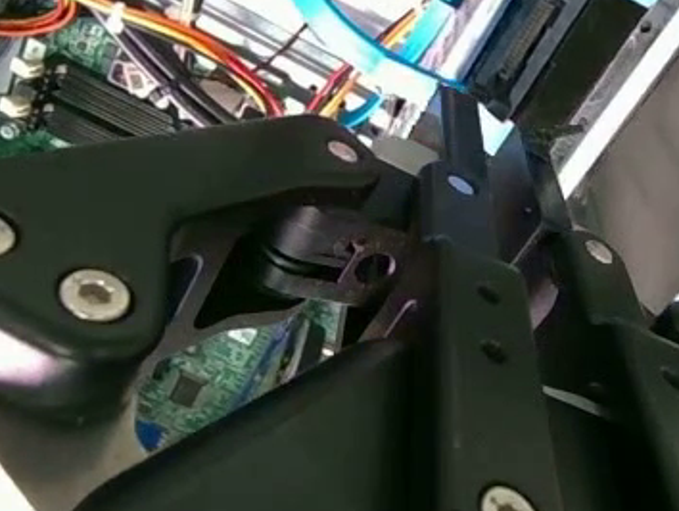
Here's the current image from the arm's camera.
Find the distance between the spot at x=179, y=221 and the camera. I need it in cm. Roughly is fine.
Looks like 9 cm.
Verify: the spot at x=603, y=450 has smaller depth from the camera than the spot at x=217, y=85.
Yes.
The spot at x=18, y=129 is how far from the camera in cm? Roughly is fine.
Estimated at 36 cm.
